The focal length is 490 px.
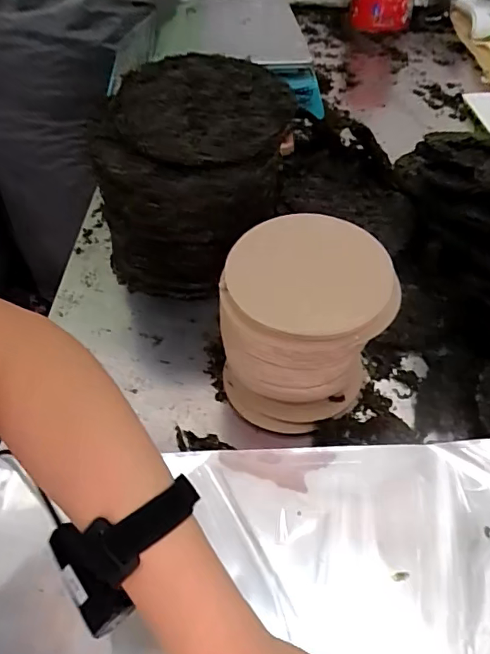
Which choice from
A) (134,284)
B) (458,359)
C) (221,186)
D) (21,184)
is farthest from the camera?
(21,184)

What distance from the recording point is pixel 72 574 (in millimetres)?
316

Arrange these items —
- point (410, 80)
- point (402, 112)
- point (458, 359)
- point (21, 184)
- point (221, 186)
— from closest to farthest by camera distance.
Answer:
point (221, 186)
point (458, 359)
point (402, 112)
point (410, 80)
point (21, 184)

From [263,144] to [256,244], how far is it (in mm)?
112

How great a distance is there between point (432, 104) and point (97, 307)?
2.672 feet

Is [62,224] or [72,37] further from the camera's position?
[62,224]

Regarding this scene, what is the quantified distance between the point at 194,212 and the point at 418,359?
30.5 cm

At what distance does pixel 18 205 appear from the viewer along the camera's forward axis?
1.36 m

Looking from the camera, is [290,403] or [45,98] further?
[45,98]

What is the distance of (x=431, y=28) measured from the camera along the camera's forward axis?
1345 mm

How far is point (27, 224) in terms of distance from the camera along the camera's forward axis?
1394 mm

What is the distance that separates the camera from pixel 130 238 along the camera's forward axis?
0.56 metres

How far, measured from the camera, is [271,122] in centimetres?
52.3

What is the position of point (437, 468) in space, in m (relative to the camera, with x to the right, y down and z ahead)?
(0.174, 0.127, 0.446)

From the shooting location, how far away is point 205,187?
493mm

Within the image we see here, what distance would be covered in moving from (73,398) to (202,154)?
0.31 m

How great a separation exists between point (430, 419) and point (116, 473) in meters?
0.35

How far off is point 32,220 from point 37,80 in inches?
15.02

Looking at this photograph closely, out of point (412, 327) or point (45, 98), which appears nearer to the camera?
point (412, 327)

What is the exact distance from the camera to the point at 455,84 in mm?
1087

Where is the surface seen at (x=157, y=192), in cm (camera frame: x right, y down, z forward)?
(-8.7, -13.4, 49.1)

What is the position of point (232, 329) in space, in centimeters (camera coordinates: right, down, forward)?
(-1.1, 0.2, 42.4)

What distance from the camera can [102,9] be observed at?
1.05 meters
